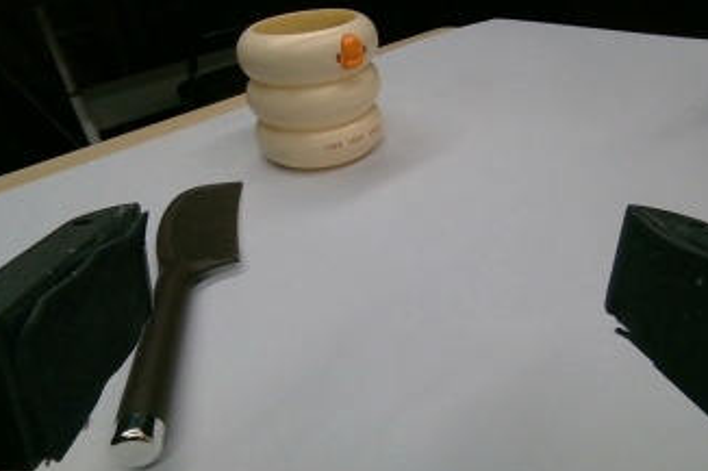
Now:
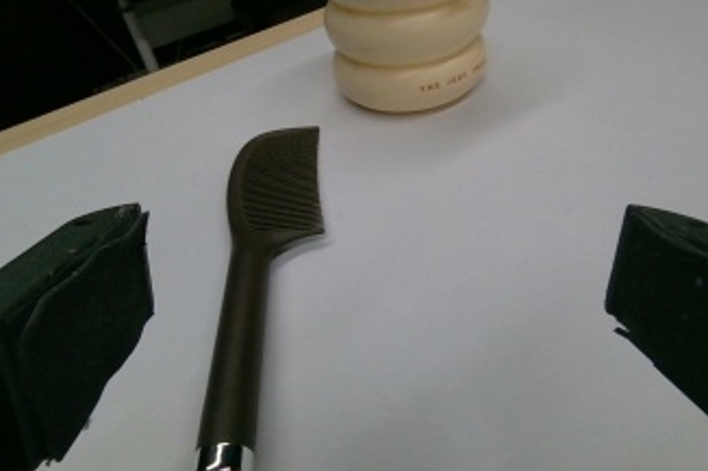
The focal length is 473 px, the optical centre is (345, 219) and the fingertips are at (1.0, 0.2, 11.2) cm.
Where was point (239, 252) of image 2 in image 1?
[165, 276]
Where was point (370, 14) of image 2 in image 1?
[283, 88]
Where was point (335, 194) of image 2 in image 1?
[252, 233]
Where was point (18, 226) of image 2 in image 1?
out of view
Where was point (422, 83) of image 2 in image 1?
[327, 143]
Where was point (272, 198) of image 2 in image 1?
[197, 236]
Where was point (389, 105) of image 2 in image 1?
[302, 162]
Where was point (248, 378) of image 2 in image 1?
[164, 369]
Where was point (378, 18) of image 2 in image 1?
[290, 91]
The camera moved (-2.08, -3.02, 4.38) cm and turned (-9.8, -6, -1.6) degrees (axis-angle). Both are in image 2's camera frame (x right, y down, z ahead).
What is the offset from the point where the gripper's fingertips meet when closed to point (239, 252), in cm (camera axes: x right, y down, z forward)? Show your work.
Match in image 1: (165, 276)
Lens distortion: small
Without the rotation = (165, 276) rotated by (9.8, 6, 1.6) degrees = (220, 190)
Shift in y = 190 - 252 = -62 px
Pixels from centre = 190 - 219 = -29 px
Depth = (focal length · move down - pixels from centre · move ahead) / shift = (473 · (-3.02) - (-29) · 4.38) / (-62) = (-1428.46 - (-127.02)) / (-62) = -1301.44 / (-62) = 21.0 cm
Right of the camera = (x - centre x) · depth / focal length = (239 - 345) · 21.0 / 473 = -4.7 cm
Down from the camera = (y - centre y) · depth / focal length = (252 - 219) · 21.0 / 473 = 1.5 cm
Offset = (right, down, depth) - fingertips = (-4.7, 1.5, 21.0) - (1.0, 0.2, 11.2) = (-5.7, 1.3, 9.8) cm
Between the fingers? no
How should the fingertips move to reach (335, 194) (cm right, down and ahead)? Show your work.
Match in image 1: (252, 233)
Lens distortion: small
Without the rotation = (252, 233) rotated by (9.8, 6, 1.6) degrees = (303, 150)
Shift in y = 150 - 194 = -44 px
Pixels from centre = 150 - 219 = -69 px
Depth = (focal length · move down - pixels from centre · move ahead) / shift = (473 · (-3.02) - (-69) · 4.38) / (-44) = (-1428.46 - (-302.22)) / (-44) = -1126.24 / (-44) = 25.6 cm
Right of the camera = (x - centre x) · depth / focal length = (335 - 345) · 25.6 / 473 = -0.5 cm
Down from the camera = (y - centre y) · depth / focal length = (194 - 219) · 25.6 / 473 = -1.4 cm
Offset = (right, down, depth) - fingertips = (-0.5, -1.4, 25.6) - (1.0, 0.2, 11.2) = (-1.5, -1.6, 14.4) cm
Between the fingers? no
